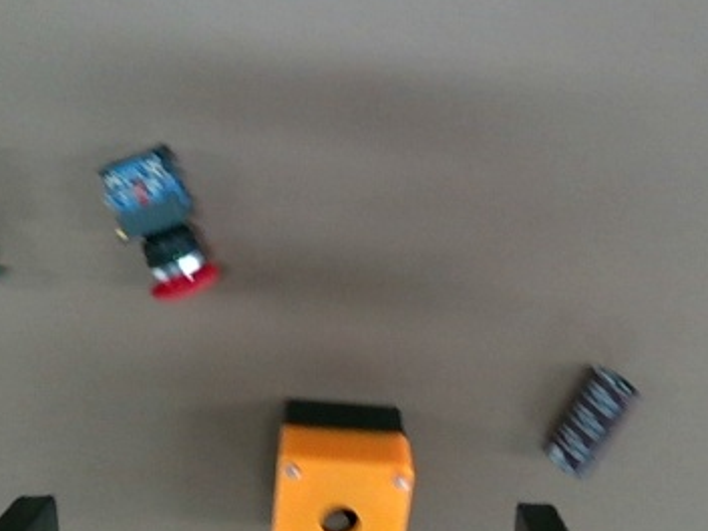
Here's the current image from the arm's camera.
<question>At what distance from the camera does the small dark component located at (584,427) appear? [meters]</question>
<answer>Relative to the camera, the small dark component located at (584,427) sits at a depth of 0.459 meters.</answer>
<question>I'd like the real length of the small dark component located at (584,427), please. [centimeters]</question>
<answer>Along its longest axis, the small dark component located at (584,427) measures 6.6 centimeters.</answer>
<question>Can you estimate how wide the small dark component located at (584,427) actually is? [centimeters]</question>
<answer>The small dark component located at (584,427) has a width of 2.8 centimeters.</answer>
